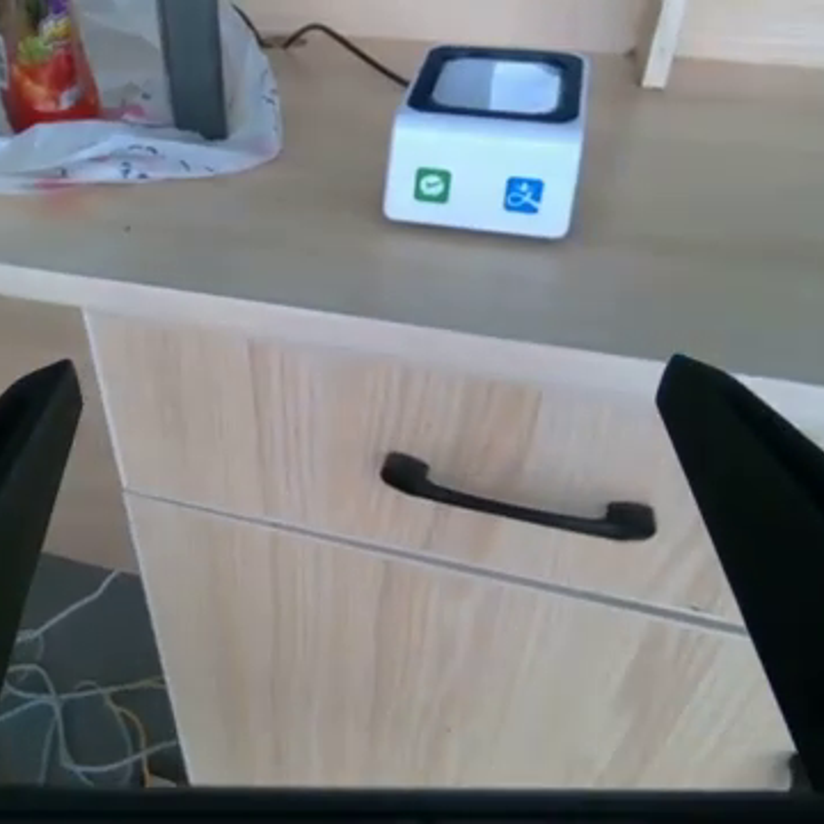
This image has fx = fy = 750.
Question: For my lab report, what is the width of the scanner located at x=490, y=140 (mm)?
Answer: ~88 mm

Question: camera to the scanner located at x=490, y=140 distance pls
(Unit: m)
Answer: ~0.355 m

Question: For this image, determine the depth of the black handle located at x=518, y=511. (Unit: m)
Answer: ~0.356 m

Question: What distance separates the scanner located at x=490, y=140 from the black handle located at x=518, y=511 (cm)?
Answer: ~17.8 cm

